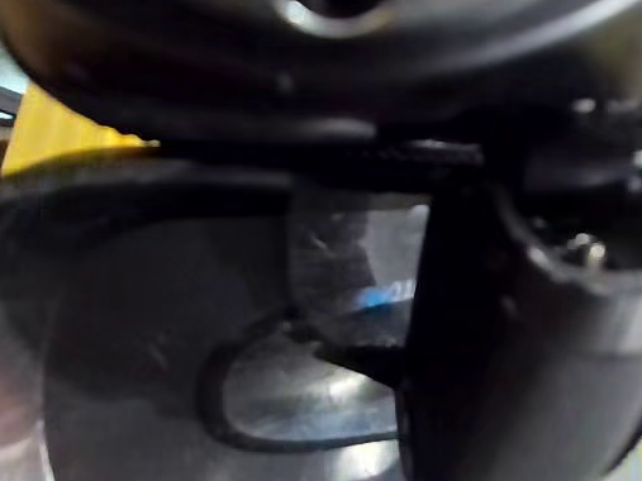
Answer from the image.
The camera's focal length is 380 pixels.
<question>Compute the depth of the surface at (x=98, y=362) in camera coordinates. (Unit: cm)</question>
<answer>Around 10.1 centimeters</answer>
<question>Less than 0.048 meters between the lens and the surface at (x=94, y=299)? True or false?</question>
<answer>False</answer>
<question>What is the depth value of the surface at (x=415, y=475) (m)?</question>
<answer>Around 0.070 meters</answer>
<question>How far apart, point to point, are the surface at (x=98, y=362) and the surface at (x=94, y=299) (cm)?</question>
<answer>Around 2.0 centimeters</answer>
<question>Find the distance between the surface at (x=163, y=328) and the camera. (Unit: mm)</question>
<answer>Around 98 millimeters</answer>
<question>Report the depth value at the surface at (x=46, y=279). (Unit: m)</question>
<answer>Around 0.089 meters</answer>
